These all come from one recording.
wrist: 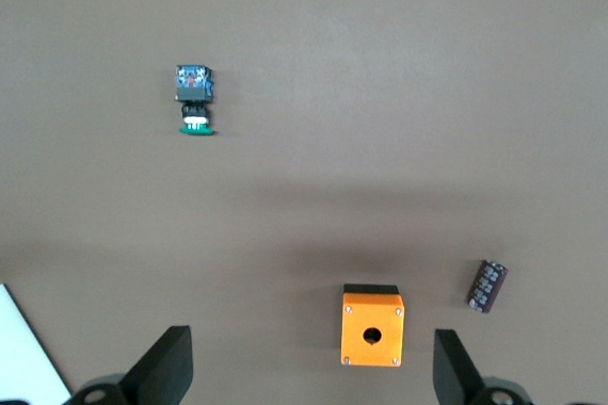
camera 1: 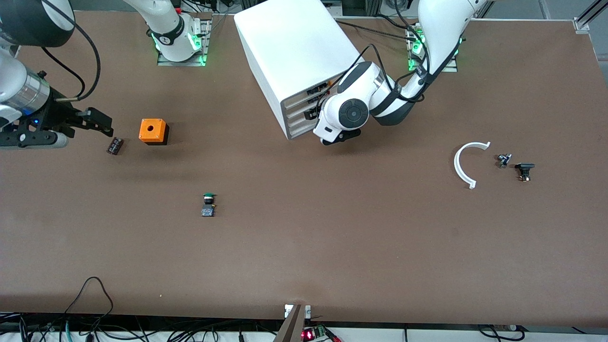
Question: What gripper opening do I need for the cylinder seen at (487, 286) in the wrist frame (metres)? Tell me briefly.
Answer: 0.032 m

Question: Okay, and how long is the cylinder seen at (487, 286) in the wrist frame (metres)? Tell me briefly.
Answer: around 0.067 m

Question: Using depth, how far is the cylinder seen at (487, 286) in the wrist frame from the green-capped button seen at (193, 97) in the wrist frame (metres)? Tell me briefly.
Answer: Somewhere around 0.424 m.

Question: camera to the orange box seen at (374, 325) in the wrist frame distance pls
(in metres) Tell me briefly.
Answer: It's 0.489 m away.

